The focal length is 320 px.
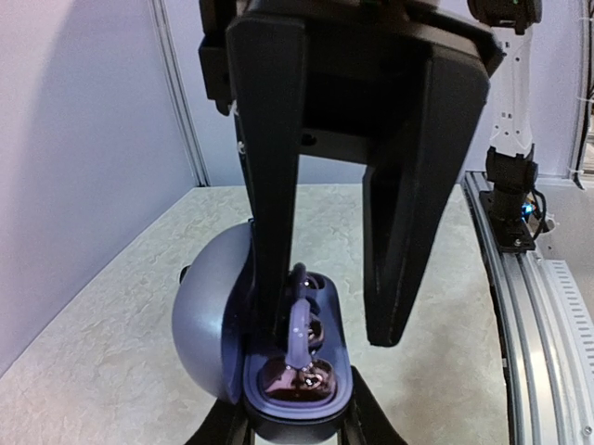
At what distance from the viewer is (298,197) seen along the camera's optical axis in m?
0.70

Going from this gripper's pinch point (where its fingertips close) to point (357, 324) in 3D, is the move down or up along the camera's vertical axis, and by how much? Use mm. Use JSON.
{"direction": "down", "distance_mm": 80}

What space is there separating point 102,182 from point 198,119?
35.0 cm

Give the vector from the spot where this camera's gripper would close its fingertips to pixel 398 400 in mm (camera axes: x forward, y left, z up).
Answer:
(180, -105, -132)

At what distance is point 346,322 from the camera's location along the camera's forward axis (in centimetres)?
37.8

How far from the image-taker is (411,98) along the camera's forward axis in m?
0.06

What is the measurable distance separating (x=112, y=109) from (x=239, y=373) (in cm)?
72.4

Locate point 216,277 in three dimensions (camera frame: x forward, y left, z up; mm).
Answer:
(69, 18, -14)

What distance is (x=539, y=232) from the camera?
1.394 feet

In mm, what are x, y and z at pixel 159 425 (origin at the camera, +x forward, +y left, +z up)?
(278, 151, -231)

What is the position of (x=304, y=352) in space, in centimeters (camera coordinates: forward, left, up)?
(6.5, -0.2, -2.9)

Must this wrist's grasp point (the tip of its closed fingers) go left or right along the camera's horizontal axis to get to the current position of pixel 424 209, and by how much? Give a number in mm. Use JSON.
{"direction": "right", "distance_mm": 29}

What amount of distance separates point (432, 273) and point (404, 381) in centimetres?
18.3

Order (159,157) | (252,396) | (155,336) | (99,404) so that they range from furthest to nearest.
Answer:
(159,157) → (155,336) → (99,404) → (252,396)

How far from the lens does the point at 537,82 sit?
0.51 m

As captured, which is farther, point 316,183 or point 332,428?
point 316,183

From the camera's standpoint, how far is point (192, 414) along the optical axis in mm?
289

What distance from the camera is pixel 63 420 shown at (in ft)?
0.90

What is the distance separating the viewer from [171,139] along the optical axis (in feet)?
2.64

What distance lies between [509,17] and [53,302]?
0.86 meters

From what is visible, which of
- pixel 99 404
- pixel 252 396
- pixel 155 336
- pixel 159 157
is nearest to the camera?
pixel 252 396

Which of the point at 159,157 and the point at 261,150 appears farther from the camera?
the point at 159,157

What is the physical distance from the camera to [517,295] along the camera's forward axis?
1.133ft

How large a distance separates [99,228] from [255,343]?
654mm

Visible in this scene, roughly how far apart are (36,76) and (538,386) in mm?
884

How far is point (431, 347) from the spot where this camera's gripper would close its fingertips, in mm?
291
